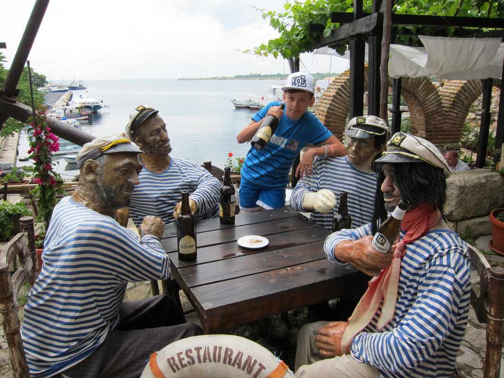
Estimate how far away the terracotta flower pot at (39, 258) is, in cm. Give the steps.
Edges: (39, 248), (40, 272)
Real size ~ 22.0 cm
Size in the image = sqrt((40 - 39)**2 + (272 - 248)**2) = 24 px
Focal length ~ 360 px
Depth = focal length * real size / size in the image = 360 * 22.0 / 24 = 330.0 cm
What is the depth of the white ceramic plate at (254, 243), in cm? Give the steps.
Edges: (236, 242), (268, 242)
Real size ~ 20.2 cm
Size in the image = 268 - 236 = 32 px
Depth = focal length * real size / size in the image = 360 * 20.2 / 32 = 227.2 cm
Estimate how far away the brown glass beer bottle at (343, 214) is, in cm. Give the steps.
Edges: (343, 191), (340, 230)
Real size ~ 25.7 cm
Size in the image = sqrt((343 - 340)**2 + (230 - 191)**2) = 39 px
Depth = focal length * real size / size in the image = 360 * 25.7 / 39 = 237.2 cm
